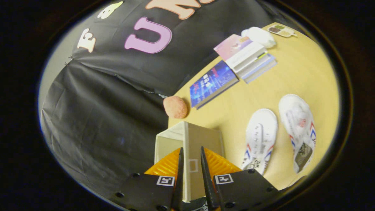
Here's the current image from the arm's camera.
Estimate the distance between the camera and the storage box @ 204,139. In mm, please. A rough figure will do. -> 265
depth of the spot at pixel 276,83
In mm, please. A rough figure will do. -> 227
For this image, determine the depth of the spot at pixel 209,180. In mm, please. A rough figure will do. -> 60
Estimate the camera's range to the spot at pixel 160,144. In mm, please. A rough figure will do. -> 367
Camera distance of the spot at pixel 217,34 in mm? A rough figure will do. -> 501
Work out how far the spot at pixel 160,144 is from the storage box @ 204,139. In mm, please. A rough figure will do. -> 194
I'm wondering how far the spot at pixel 276,83 is from the spot at pixel 217,34. In mm, please. A rough figure will do. -> 550
